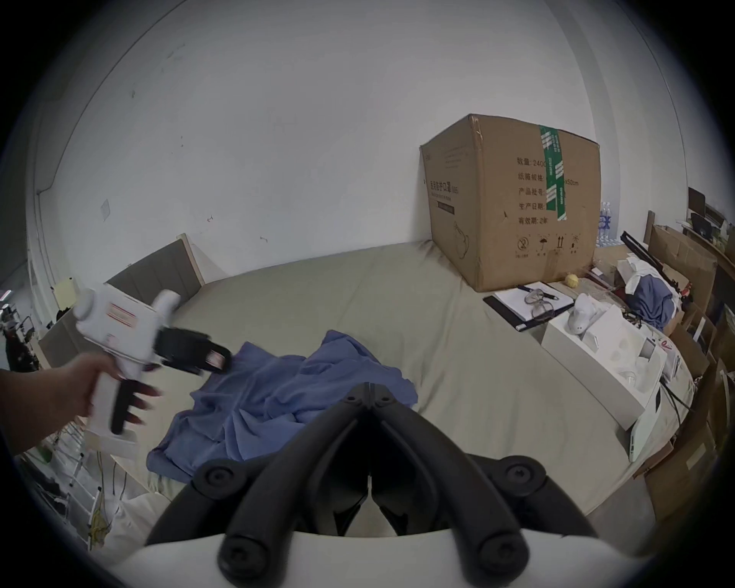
From the viewpoint of this photo, the surface at 219,339 is 591mm away.
The difference in camera distance, the surface at 236,178 minus the surface at 474,242, is 395mm.
Seen from the camera, of the surface at 513,425 and the surface at 247,154 the further one is the surface at 247,154.
The surface at 358,195 and the surface at 236,178 are 703mm apart.
The surface at 358,195 sits 1041mm from the camera.
